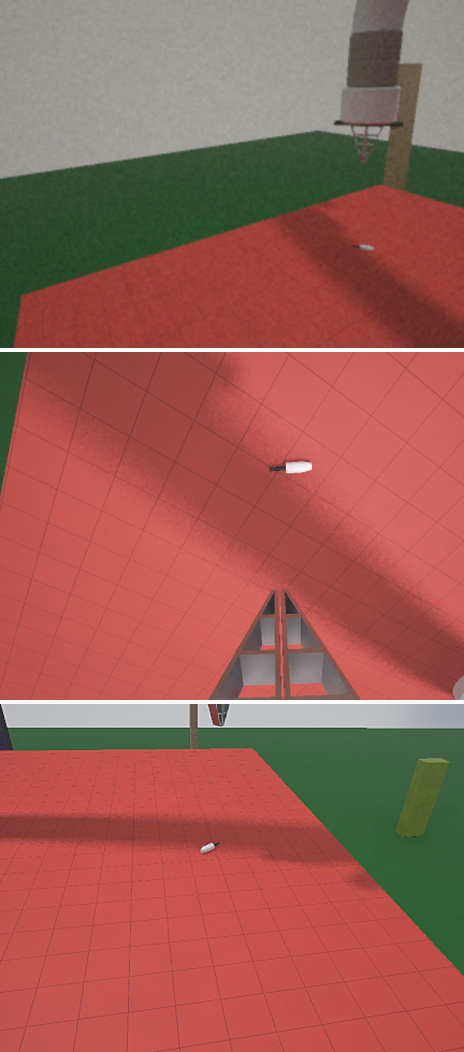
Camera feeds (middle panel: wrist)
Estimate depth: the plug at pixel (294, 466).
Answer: about 0.254 meters
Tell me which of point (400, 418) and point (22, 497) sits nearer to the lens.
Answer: point (400, 418)
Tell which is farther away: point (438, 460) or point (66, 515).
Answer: point (66, 515)
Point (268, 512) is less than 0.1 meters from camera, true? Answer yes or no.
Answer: no
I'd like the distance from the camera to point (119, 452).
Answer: about 0.278 meters
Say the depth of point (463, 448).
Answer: about 0.235 meters
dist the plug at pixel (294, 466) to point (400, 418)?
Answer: about 0.092 meters
